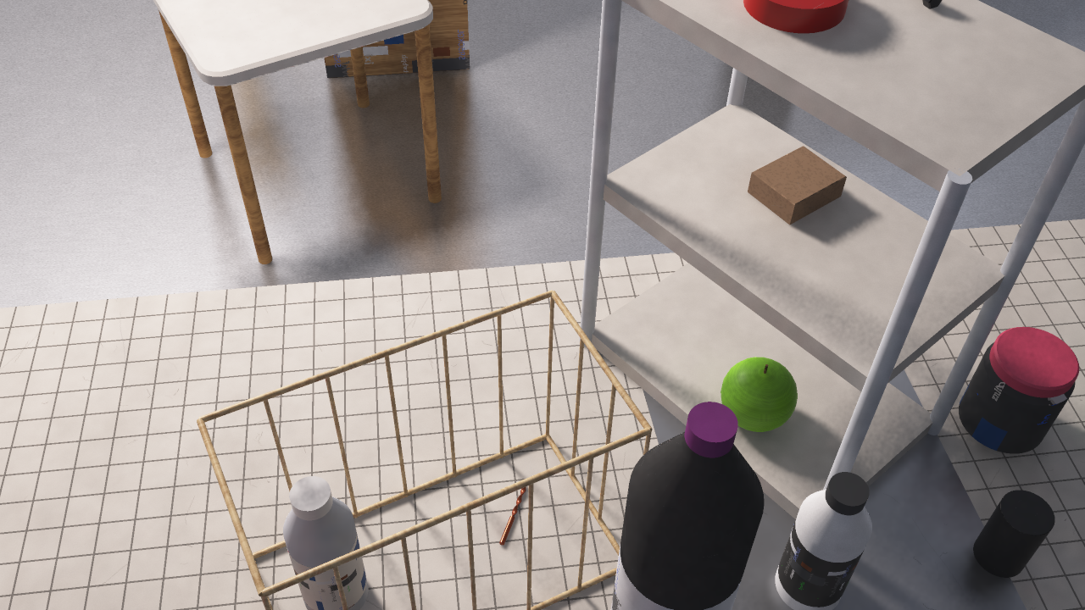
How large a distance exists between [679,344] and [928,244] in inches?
16.36

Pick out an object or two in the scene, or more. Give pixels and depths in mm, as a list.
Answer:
- bottle (322, 541): 787 mm

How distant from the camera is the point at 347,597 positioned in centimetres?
84.9

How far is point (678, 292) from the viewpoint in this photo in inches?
43.42

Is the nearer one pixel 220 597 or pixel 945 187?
pixel 945 187

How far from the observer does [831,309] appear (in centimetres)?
82.1

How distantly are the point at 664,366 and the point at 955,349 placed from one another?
1.010ft

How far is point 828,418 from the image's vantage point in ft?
3.267

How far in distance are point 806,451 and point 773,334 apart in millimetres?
143

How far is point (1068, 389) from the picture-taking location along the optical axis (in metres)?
0.934

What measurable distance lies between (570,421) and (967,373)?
1.189ft

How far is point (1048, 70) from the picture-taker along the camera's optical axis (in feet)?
2.300

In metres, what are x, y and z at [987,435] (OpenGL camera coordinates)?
(0.414, -0.121, -0.984)

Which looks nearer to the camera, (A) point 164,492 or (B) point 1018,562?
(B) point 1018,562

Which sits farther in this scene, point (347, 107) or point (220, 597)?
point (347, 107)

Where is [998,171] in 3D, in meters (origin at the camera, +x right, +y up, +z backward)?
(1.021, 0.299, -2.363)

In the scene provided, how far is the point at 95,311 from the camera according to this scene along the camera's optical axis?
109.5cm

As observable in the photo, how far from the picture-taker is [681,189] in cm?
91.4
